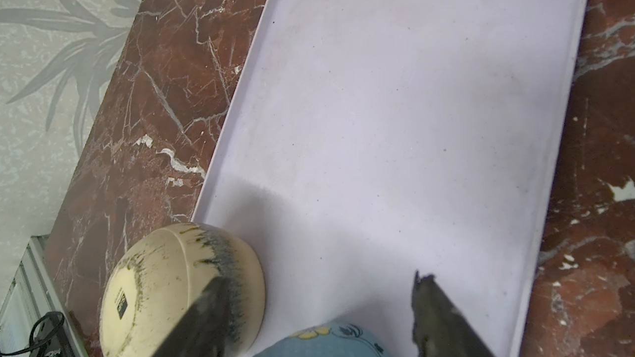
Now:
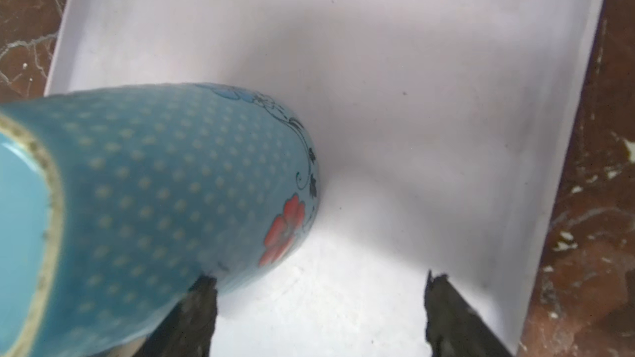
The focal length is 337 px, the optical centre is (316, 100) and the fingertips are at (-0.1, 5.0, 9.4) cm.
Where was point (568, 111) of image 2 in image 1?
[551, 158]
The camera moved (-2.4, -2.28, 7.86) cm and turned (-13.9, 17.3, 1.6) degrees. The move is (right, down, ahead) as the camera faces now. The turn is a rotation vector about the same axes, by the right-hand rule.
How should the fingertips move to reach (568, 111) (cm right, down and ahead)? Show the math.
Match in image 1: (551, 158)
Lens distortion: small
With the camera's turn undone = (551, 158) rotated by (13.9, -17.3, -1.6) degrees = (422, 68)
Parallax in x = 422 - 568 = -146 px
Pixels from centre = 422 - 316 = 106 px
Depth = (focal length * move right - pixels from centre * move ahead) / parallax = (337 * (-2.4) - 106 * 7.86) / (-146) = (-808.8 - 833.16) / (-146) = -1641.96 / (-146) = 11.2 cm
Right of the camera = (x - centre x) * depth / focal length = (568 - 316) * 11.2 / 337 = 8.4 cm
Down from the camera = (y - centre y) * depth / focal length = (111 - 100) * 11.2 / 337 = 0.4 cm
From the fingertips = (right, down, depth) - fingertips = (8.4, 0.4, 11.2) - (-0.1, 5.0, 9.4) = (8.5, -4.6, 1.8) cm
Would closing now pinch that exact spot? no
